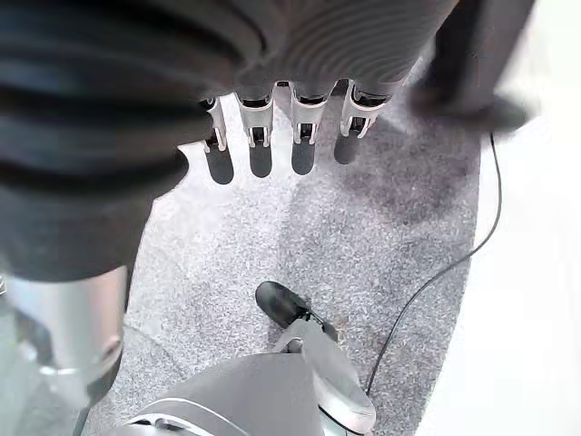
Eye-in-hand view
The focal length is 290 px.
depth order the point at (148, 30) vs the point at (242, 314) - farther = The point at (242, 314).
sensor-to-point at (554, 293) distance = 60.9 centimetres.
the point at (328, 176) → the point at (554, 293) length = 55.0 centimetres.
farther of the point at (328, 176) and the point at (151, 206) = The point at (328, 176).
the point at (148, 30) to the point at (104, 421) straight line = 75.2 centimetres.
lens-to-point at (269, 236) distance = 67.2 centimetres.
